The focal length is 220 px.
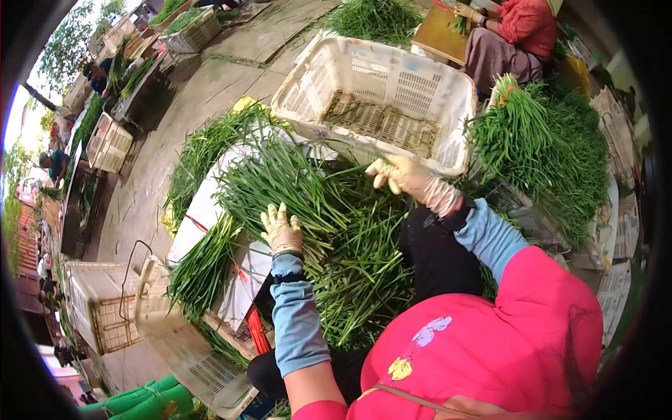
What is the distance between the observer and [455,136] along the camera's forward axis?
0.695m

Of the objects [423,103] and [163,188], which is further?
[163,188]

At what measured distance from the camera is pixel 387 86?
0.911 metres

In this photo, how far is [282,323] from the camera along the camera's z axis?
1.115 ft

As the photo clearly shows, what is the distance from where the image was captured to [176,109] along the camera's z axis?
1.229 meters

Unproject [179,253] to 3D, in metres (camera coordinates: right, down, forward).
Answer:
(-0.559, 0.207, 0.633)

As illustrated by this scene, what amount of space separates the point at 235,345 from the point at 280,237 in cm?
41.4

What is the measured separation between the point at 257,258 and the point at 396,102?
0.946 metres

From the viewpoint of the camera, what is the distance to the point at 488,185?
2.121 ft

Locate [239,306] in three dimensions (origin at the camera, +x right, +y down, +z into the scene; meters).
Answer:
(-0.289, 0.341, 0.571)

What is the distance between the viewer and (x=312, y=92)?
87.1 centimetres

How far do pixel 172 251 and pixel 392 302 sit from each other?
80.6 centimetres

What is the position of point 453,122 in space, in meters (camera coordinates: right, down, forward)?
(0.510, -0.315, 0.749)

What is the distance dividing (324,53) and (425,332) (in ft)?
3.315

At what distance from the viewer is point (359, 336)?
1.723ft

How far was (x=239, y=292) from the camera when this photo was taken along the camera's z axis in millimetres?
581

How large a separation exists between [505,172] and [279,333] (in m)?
0.730

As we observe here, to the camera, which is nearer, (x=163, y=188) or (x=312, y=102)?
(x=312, y=102)

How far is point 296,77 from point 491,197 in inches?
35.83

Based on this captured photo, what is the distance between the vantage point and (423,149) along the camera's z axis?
96.4 centimetres
